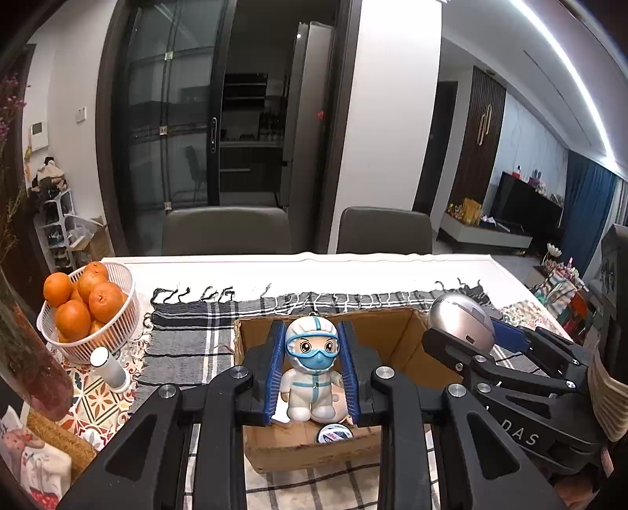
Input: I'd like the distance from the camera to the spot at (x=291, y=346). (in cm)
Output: 10.9
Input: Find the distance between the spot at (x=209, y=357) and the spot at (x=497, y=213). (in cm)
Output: 362.0
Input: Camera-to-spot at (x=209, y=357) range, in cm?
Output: 35.9
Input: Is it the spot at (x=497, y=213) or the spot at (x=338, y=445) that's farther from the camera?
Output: spot at (x=497, y=213)
